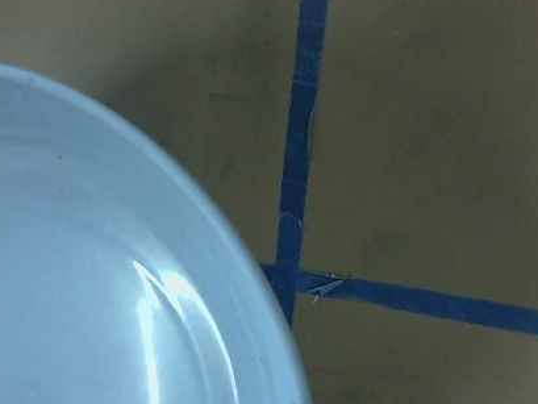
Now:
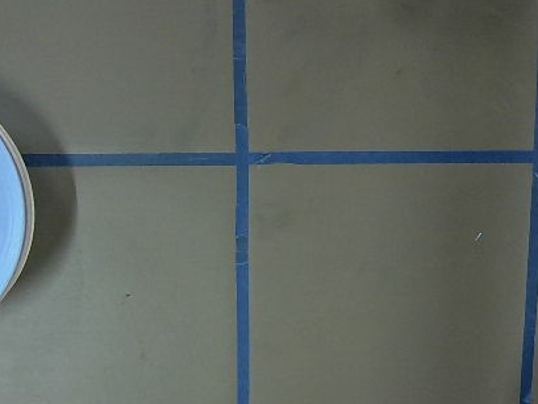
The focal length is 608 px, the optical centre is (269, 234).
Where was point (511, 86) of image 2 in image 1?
out of view
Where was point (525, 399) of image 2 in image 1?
out of view
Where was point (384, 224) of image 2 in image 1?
out of view
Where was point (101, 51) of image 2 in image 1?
[65, 42]
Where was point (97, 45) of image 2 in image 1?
[58, 28]
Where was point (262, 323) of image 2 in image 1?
out of view
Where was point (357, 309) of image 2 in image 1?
out of view
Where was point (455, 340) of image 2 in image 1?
out of view
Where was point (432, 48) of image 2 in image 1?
out of view
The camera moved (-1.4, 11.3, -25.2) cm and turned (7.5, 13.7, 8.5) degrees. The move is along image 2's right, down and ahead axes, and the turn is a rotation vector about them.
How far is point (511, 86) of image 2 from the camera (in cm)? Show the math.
Match in image 1: out of view, so can't triangulate
Depth by eye ≈ 48.1 cm
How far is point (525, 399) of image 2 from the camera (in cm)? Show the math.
Match in image 1: out of view, so can't triangulate
Depth by eye ≈ 51.4 cm
